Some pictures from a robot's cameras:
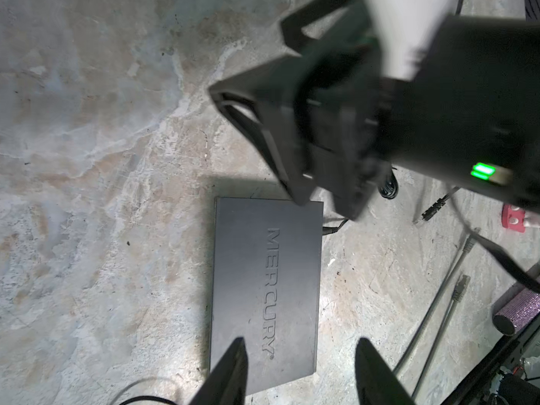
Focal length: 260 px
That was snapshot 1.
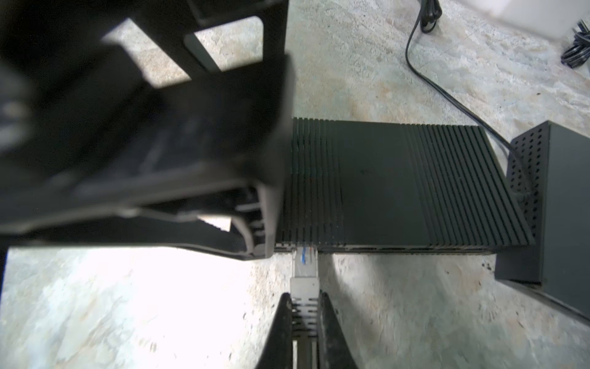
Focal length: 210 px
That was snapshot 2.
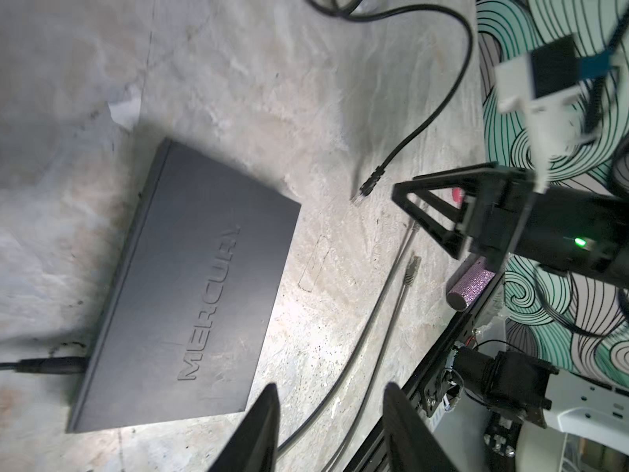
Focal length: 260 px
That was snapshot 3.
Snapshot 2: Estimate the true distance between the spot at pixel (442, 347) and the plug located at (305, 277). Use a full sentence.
Measured in 3D, the distance from the spot at pixel (442, 347) to the plug located at (305, 277) is 3.4 inches.
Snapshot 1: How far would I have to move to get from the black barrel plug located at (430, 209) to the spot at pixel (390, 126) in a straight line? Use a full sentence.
The estimated distance from the spot at pixel (390, 126) to the black barrel plug located at (430, 209) is 11.0 inches.
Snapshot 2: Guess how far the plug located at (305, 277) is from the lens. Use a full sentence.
As far as I can tell, the plug located at (305, 277) is 3.6 inches from the camera.
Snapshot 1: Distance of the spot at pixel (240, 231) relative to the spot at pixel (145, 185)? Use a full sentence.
The direct distance between the spot at pixel (145, 185) and the spot at pixel (240, 231) works out to 3.1 inches.
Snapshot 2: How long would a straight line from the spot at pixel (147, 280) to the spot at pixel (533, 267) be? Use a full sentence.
As the crow flies, the spot at pixel (147, 280) to the spot at pixel (533, 267) is 7.9 inches.
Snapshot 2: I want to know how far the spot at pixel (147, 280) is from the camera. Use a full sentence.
The distance between the lens and the spot at pixel (147, 280) is 4.3 inches.
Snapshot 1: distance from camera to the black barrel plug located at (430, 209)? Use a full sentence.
The image puts the black barrel plug located at (430, 209) at a depth of 12.4 inches.
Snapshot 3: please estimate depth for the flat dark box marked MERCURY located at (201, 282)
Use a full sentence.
From where the picture was taken, the flat dark box marked MERCURY located at (201, 282) is about 7.1 inches away.
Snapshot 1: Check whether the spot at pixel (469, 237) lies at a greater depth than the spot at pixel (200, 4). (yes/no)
Yes
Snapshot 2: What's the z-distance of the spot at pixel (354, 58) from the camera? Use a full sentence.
The spot at pixel (354, 58) lies at roughly 6.7 inches from the camera.
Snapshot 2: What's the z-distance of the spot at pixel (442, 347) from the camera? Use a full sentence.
The image puts the spot at pixel (442, 347) at a depth of 4.4 inches.
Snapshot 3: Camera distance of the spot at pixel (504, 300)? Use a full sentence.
The range from the camera to the spot at pixel (504, 300) is 26.4 inches.
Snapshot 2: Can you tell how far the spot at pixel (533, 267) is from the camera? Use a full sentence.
The camera sees the spot at pixel (533, 267) at a depth of 4.2 inches.
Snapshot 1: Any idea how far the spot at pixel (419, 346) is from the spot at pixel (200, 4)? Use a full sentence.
Going straight from the spot at pixel (419, 346) to the spot at pixel (200, 4) covers 18.1 inches.
